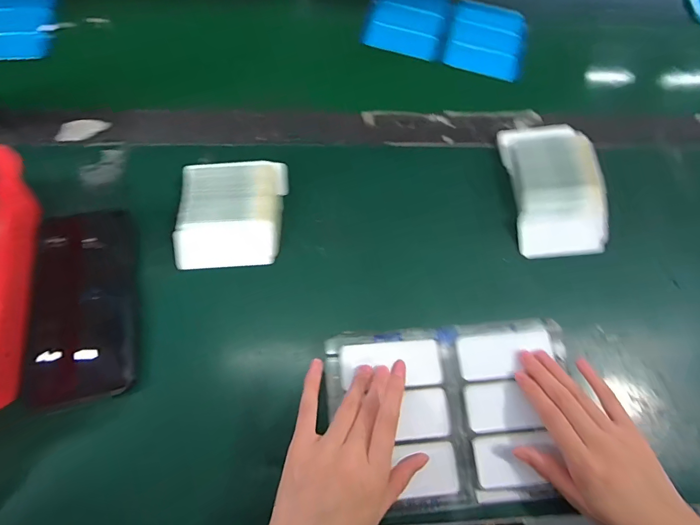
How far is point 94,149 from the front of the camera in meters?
0.40

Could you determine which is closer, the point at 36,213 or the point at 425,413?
the point at 425,413

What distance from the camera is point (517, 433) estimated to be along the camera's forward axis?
31.4cm

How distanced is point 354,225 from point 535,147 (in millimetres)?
207

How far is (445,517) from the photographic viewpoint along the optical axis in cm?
30.2

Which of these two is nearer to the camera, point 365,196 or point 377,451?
point 377,451

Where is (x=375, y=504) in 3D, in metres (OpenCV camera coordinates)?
(0.017, 0.155, 0.251)

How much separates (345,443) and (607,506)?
184mm

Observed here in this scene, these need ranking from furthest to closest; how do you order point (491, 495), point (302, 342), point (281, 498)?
point (302, 342) → point (491, 495) → point (281, 498)

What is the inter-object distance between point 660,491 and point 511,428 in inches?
3.90

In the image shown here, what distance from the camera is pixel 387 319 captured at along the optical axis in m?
0.38

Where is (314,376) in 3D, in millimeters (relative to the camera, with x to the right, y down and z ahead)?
(-26, 84, 288)

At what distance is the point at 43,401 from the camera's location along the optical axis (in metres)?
0.34

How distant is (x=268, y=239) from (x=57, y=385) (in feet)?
0.75

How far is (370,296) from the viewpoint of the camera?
1.242 feet

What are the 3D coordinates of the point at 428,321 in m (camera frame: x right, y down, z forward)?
(0.078, 0.058, 0.378)

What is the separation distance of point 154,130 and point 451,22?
382 mm

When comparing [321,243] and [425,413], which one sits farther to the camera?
[321,243]

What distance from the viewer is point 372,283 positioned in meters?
0.38

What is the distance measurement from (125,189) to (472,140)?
36.8 cm

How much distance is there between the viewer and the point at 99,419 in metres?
0.38

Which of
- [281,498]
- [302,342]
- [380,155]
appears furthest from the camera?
[380,155]

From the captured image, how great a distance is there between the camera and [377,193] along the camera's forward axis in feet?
1.28
